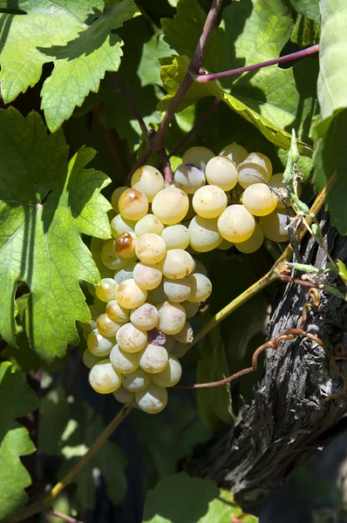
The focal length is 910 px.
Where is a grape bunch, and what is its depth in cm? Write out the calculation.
Location: (169, 264)
Endpoints: (98, 390), (240, 146)
Size in pixels = sqrt((240 - 98)**2 + (390 - 146)**2) = 282 px
Actual size ~ 12.9 cm
Depth = focal length * actual size / size in pixels = 910 * 12.9 / 282 = 41.6 cm
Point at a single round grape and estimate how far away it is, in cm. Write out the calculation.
Location: (204, 234)
Endpoints: (200, 216), (207, 251)
Size in pixels = sqrt((207 - 200)**2 + (251 - 216)**2) = 36 px
Actual size ~ 1.6 cm
Depth = focal length * actual size / size in pixels = 910 * 1.6 / 36 = 40.4 cm
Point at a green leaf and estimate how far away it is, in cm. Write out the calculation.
Location: (211, 373)
Endpoints: (211, 330), (216, 427)
Size in pixels = sqrt((216 - 211)**2 + (427 - 330)**2) = 97 px
Actual size ~ 5.4 cm
Depth = focal length * actual size / size in pixels = 910 * 5.4 / 97 = 50.7 cm
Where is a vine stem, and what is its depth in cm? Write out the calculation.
Location: (255, 65)
Endpoints: (195, 81), (318, 49)
Size in pixels = sqrt((318 - 195)**2 + (81 - 49)**2) = 127 px
Actual size ~ 5.5 cm
Depth = focal length * actual size / size in pixels = 910 * 5.5 / 127 = 39.4 cm
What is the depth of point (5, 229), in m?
0.44
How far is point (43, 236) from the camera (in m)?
0.44
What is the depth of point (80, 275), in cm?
41.8
